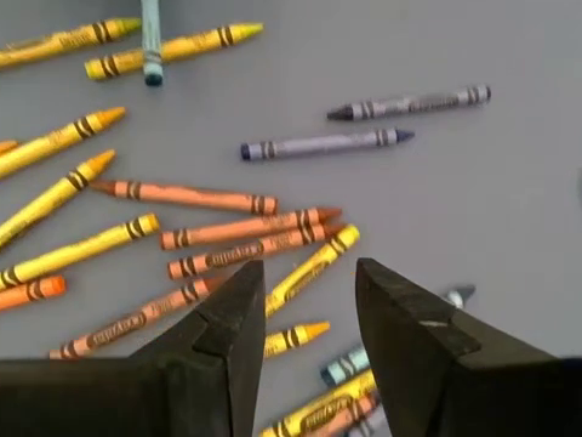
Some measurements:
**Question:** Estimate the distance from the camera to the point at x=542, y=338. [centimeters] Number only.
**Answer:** 21.7

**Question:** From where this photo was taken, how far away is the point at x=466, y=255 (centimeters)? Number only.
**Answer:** 21.5

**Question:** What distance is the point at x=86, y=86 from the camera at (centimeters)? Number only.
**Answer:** 19.3

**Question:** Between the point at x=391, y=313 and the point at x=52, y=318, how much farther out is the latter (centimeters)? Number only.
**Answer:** 10.0

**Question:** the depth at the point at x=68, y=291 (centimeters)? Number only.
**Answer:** 18.3

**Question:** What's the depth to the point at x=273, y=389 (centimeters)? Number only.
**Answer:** 19.3

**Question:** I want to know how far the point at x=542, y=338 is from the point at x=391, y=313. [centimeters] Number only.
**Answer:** 18.3

